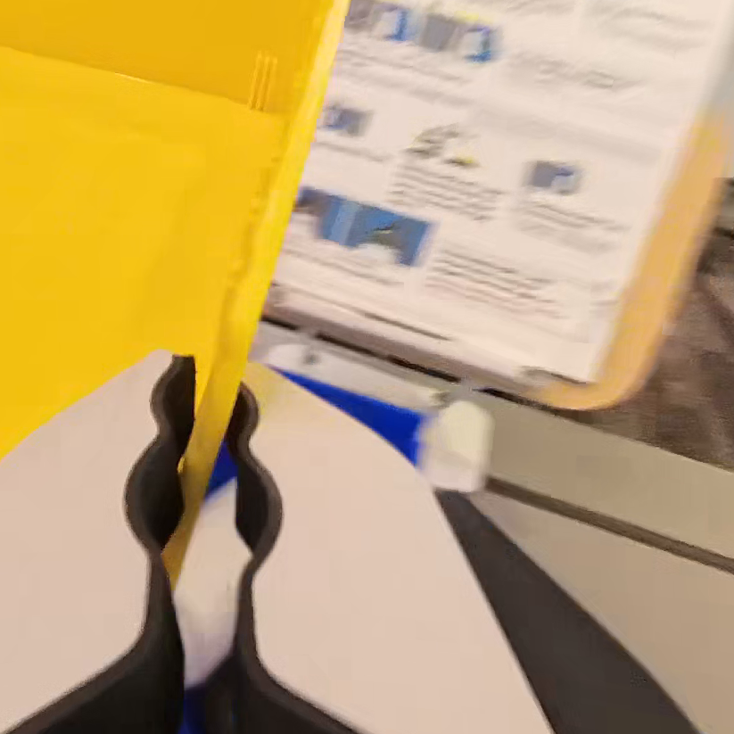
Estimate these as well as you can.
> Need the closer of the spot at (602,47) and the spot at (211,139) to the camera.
the spot at (211,139)
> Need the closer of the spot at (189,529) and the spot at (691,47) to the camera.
the spot at (189,529)
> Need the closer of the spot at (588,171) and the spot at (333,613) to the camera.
the spot at (333,613)
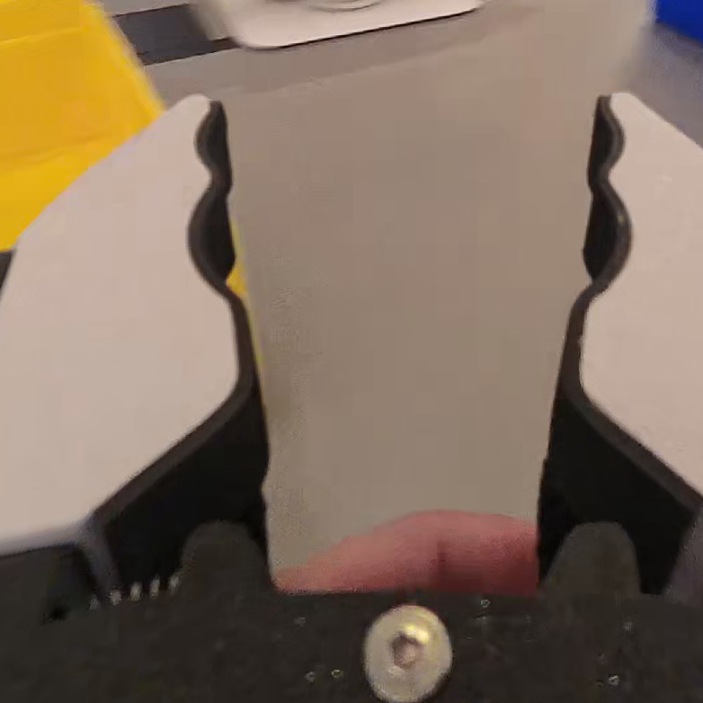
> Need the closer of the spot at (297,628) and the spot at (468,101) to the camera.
the spot at (297,628)
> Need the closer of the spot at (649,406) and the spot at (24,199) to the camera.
the spot at (649,406)
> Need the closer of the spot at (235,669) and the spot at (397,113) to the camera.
the spot at (235,669)
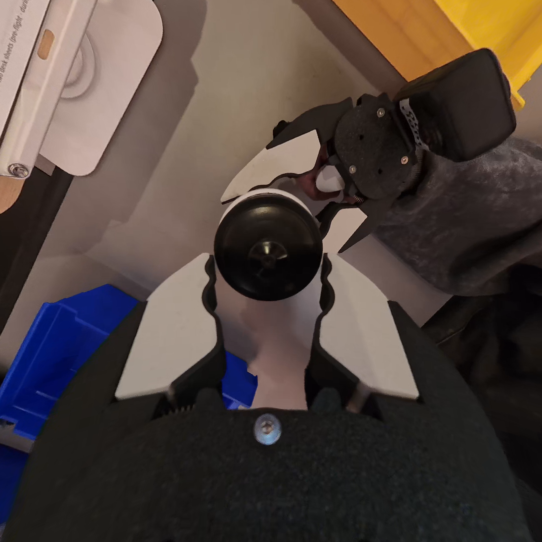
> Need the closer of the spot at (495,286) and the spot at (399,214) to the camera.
the spot at (399,214)
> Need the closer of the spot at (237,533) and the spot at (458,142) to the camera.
the spot at (237,533)
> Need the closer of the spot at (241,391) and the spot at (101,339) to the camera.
the spot at (241,391)
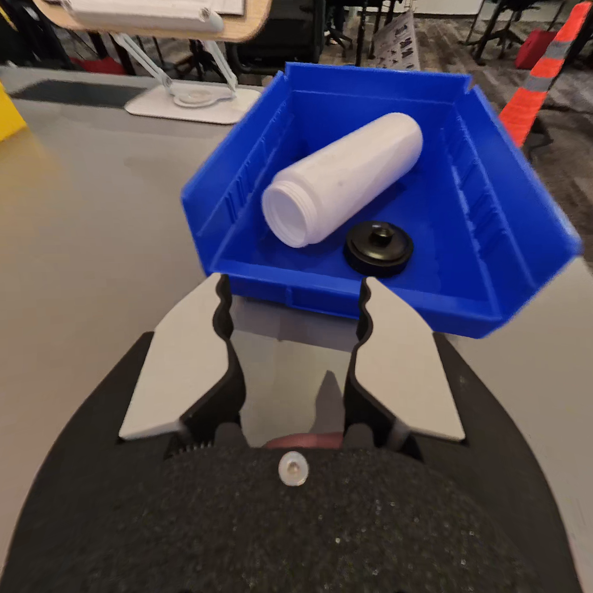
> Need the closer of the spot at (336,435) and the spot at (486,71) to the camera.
the spot at (336,435)
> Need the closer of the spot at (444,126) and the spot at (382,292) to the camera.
the spot at (382,292)
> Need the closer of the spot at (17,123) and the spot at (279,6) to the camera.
the spot at (17,123)
